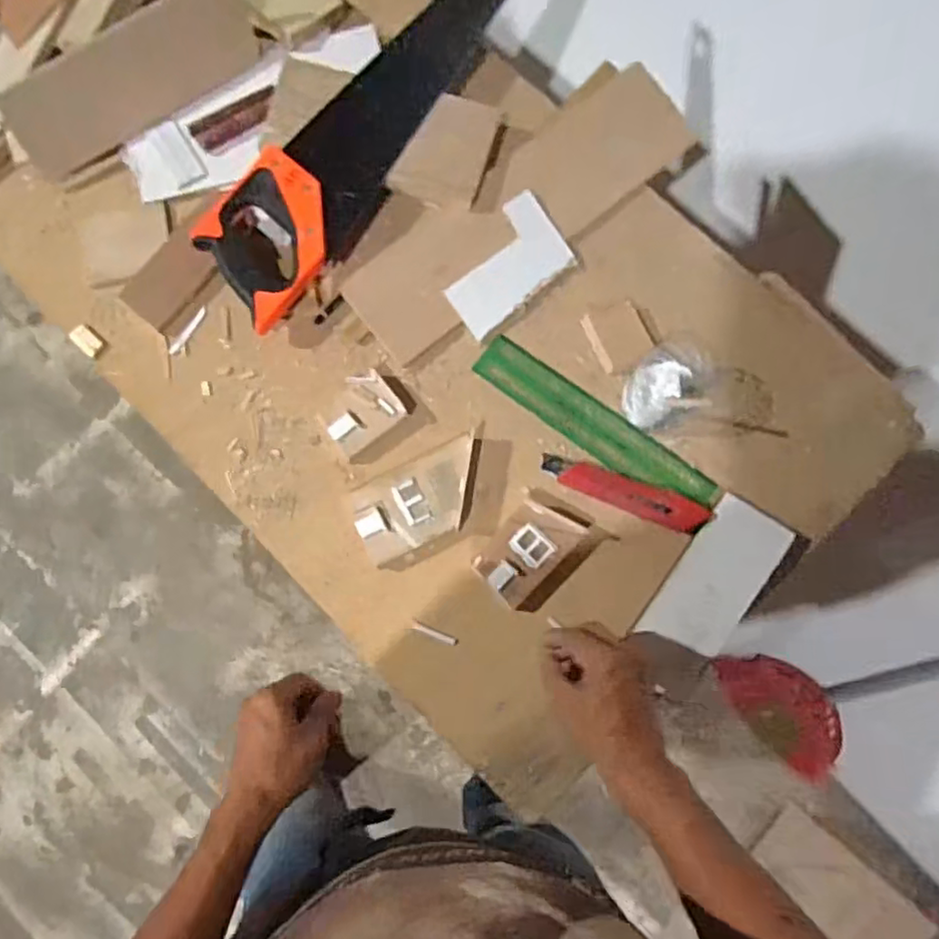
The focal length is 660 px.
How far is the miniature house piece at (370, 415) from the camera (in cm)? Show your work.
Opposite edges: (327, 436), (400, 381)
Physical size parallel to the image plane: about 9.0 cm
Size in the image = sqrt((400 - 327)^2 + (436 - 381)^2) = 91 px
Distance from the camera = focal length * physical size / size in the image = 660 * 9.0 / 91 = 65.3 cm
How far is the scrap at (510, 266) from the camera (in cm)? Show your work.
Opposite edges: (451, 307), (554, 222)
Physical size parallel to the image plane: about 13.2 cm
Size in the image = sqrt((554 - 451)^2 + (307 - 222)^2) = 134 px
Distance from the camera = focal length * physical size / size in the image = 660 * 13.2 / 134 = 65.0 cm
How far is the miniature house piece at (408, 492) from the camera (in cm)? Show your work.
Opposite edges: (352, 519), (478, 456)
Physical size parallel to the image plane: about 13.6 cm
Size in the image = sqrt((478 - 352)^2 + (519 - 456)^2) = 141 px
Distance from the camera = focal length * physical size / size in the image = 660 * 13.6 / 141 = 63.7 cm
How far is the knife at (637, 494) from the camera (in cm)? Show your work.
Opposite edges: (541, 464), (707, 523)
Physical size parallel to the image plane: about 16.8 cm
Size in the image = sqrt((707 - 541)^2 + (523 - 464)^2) = 176 px
Distance from the camera = focal length * physical size / size in the image = 660 * 16.8 / 176 = 63.0 cm
